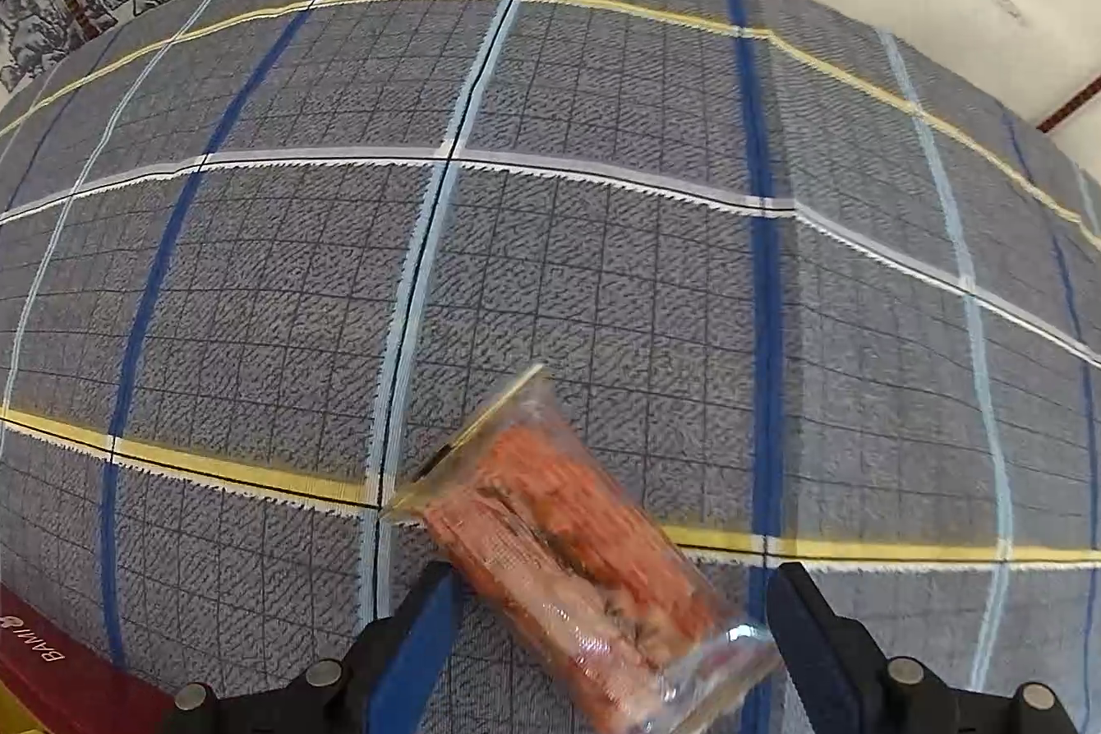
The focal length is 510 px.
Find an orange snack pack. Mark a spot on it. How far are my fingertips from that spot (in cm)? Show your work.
Where the fingertips would meet: at (616, 570), depth ~ 13.1 cm
Orange snack pack: at (623, 620), depth ~ 10.9 cm
Ahead = object depth - fingertip depth = 10.9 - 13.1 = -2.2 cm
Right of the fingertips ~ 0.2 cm
Down from the fingertips ~ 0.6 cm
Distance = sqrt(ahead**2 + right**2 + down**2) = sqrt((-2.2)**2 + 0.2**2 + 0.6**2) = 2.3 cm
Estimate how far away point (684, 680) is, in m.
0.112
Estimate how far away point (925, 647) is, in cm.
14.0
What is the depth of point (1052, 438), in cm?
16.9
